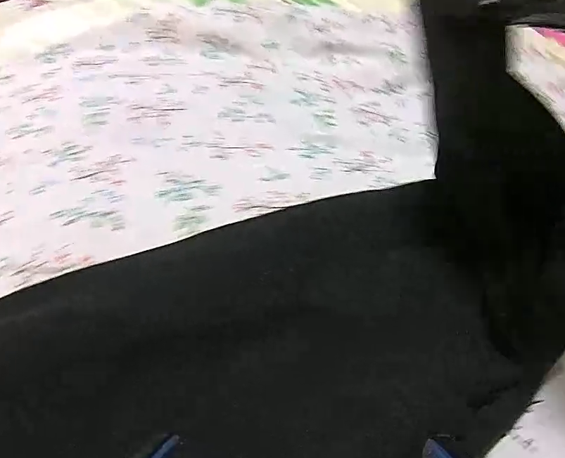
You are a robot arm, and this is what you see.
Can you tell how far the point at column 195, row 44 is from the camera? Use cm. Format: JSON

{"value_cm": 64.0}

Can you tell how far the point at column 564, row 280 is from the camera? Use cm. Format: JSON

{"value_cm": 26.7}

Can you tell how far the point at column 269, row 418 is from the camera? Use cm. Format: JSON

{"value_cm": 21.7}

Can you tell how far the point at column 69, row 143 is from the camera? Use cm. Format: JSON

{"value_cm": 43.6}

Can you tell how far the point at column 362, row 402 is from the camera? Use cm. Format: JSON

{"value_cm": 22.3}

